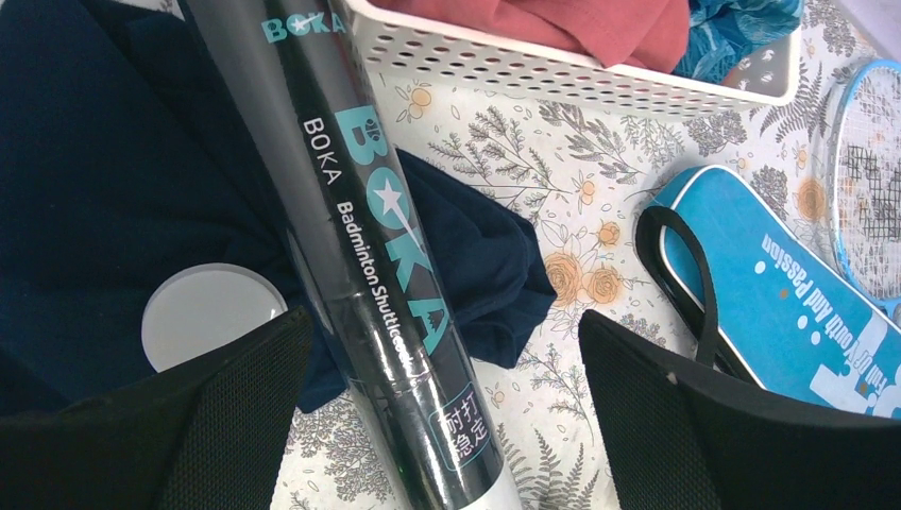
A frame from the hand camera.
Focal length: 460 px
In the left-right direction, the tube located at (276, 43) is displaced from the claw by 6.7 cm left.
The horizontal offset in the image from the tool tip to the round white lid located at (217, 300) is 10.6 cm left.
